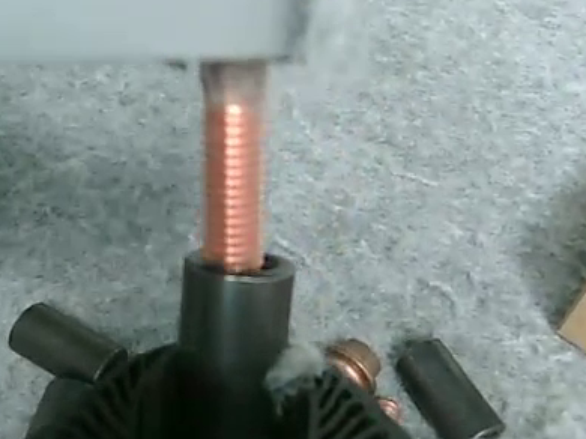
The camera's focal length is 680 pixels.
Operator: I want to know how far the point at [453, 200] is from the camera. Answer in millimetres.
Robot: around 291 millimetres
Operator: Along the viewing direction, how far away is the point at [143, 3]? Answer in millimetres.
Robot: around 75 millimetres
Operator: Less than 210 millimetres between the lens and the point at [138, 134]?
Robot: no
Operator: What distance is the point at [379, 320] from the camera at? Answer in millimetres.
Robot: around 242 millimetres
Operator: The point at [441, 268] — depth? Answer in millimetres.
Robot: around 263 millimetres
